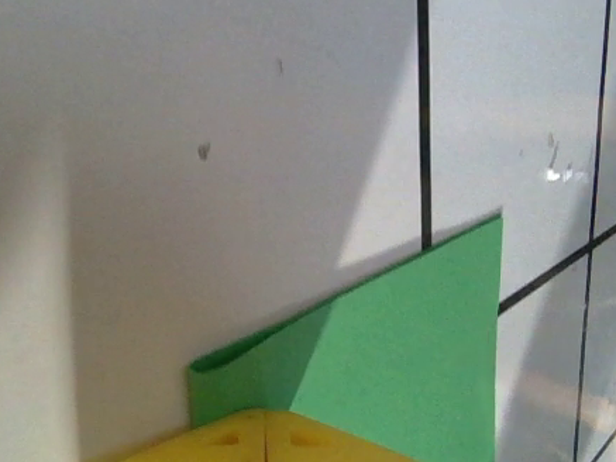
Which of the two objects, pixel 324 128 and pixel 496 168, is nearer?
pixel 324 128

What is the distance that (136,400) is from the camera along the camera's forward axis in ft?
0.249

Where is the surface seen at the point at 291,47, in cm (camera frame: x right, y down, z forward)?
(-0.3, -2.9, 8.8)

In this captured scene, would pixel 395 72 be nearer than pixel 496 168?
Yes

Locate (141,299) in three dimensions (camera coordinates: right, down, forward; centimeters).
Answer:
(-2.3, 0.9, 7.4)

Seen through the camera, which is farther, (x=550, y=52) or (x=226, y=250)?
(x=550, y=52)

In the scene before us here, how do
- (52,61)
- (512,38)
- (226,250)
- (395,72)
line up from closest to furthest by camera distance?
1. (52,61)
2. (226,250)
3. (395,72)
4. (512,38)

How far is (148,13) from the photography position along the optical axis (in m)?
0.069

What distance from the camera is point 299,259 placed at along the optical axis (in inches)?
3.78

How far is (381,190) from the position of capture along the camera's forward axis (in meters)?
0.110

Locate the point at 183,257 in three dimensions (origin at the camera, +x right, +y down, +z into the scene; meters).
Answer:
(-0.018, 0.004, 0.078)

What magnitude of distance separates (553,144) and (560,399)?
0.092 meters

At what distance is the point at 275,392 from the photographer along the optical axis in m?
0.095

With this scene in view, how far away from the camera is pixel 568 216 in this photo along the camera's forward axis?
0.596 ft

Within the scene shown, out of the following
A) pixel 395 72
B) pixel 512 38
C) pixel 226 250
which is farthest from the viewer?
pixel 512 38

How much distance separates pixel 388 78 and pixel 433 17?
0.019m

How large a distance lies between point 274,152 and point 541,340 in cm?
12.9

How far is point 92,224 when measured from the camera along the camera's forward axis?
0.068 m

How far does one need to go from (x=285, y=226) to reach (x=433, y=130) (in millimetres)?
45

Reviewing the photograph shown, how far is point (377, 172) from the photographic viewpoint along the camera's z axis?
0.108m

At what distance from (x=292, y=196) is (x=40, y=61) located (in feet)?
0.146

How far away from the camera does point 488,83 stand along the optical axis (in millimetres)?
133
